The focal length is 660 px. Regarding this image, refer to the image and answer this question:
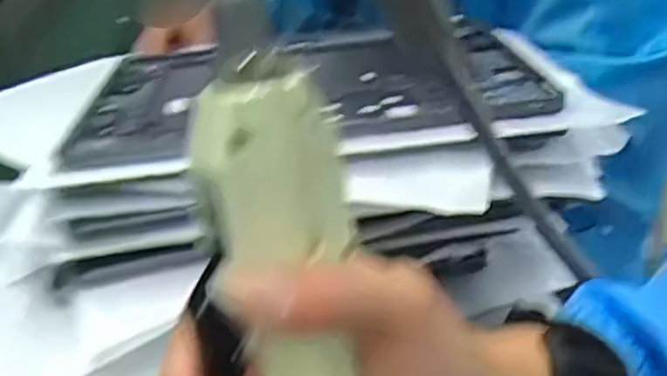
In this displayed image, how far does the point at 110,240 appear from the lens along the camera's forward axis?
0.310 metres

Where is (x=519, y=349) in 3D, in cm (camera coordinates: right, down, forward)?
(6.4, 5.5, 22.5)

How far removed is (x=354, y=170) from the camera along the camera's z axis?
0.312m

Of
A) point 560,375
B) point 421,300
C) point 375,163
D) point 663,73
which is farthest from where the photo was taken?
point 663,73

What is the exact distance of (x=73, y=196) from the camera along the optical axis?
0.309m

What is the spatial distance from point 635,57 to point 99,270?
0.414m

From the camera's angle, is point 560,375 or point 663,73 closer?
point 560,375

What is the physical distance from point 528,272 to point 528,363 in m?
0.151

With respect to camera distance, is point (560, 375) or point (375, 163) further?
point (375, 163)

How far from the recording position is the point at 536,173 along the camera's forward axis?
12.86 inches

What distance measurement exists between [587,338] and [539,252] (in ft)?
0.388

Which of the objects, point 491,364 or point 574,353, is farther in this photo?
point 574,353

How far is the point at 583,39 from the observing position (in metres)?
0.517

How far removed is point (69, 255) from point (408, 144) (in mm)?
168

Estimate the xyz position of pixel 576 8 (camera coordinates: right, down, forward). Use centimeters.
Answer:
(19.1, -14.1, 51.6)

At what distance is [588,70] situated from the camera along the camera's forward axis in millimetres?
507

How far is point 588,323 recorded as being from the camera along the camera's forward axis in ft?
0.850

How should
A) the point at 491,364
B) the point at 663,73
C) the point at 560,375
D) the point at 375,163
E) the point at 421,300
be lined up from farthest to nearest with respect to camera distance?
the point at 663,73 > the point at 375,163 > the point at 560,375 > the point at 491,364 > the point at 421,300

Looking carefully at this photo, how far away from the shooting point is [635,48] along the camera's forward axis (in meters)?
0.501

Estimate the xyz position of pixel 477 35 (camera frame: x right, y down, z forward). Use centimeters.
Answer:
(9.7, -10.2, 44.1)

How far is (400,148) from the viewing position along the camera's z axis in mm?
303

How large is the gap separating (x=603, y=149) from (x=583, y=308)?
9.2 cm

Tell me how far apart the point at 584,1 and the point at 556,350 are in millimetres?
360
